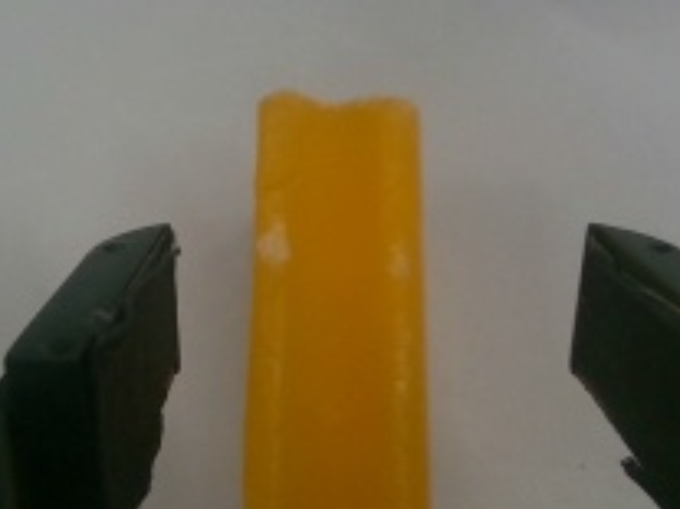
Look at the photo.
Let me know the depth of the orange bar at pixel (336,369).
a. 187 mm b. 110 mm c. 317 mm
Answer:
b
Let me know the depth of pixel (290,490).
a. 106 mm b. 211 mm
Answer:
a
Let me know the depth of pixel (451,369).
a. 178 mm b. 116 mm c. 274 mm d. 75 mm
Answer:
a
Let me know the depth of pixel (471,27).
a. 93 mm b. 442 mm c. 202 mm d. 42 mm
Answer:
c
Let me know the depth of pixel (619,169).
a. 66 mm b. 113 mm c. 194 mm
Answer:
c
Let me know the depth of pixel (415,162).
a. 228 mm b. 123 mm
Answer:
b
Estimate how far from the lens pixel (261,467) is.
a. 107 mm b. 55 mm
Answer:
a
